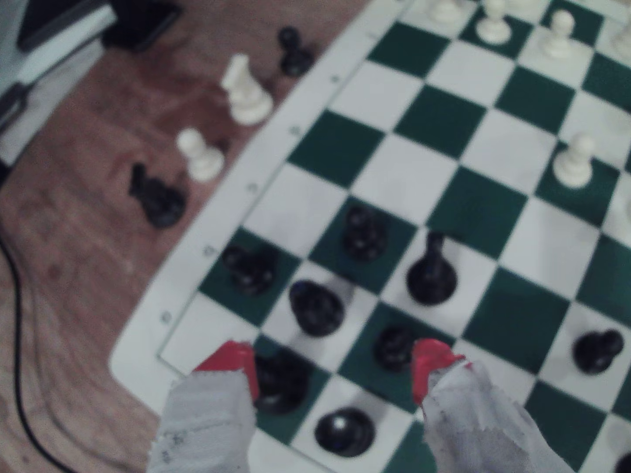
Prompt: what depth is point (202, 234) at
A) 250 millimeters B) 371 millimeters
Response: A)

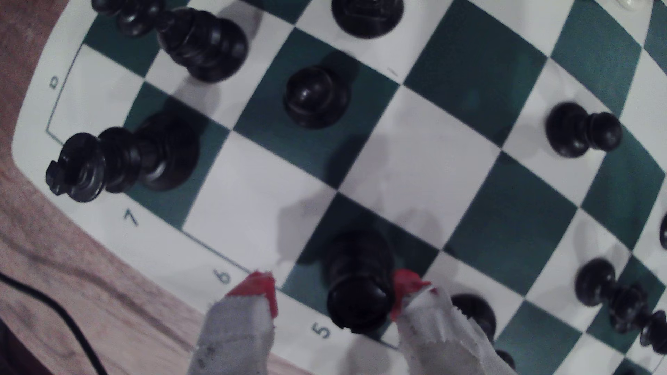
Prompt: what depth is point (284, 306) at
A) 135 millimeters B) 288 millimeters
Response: A)

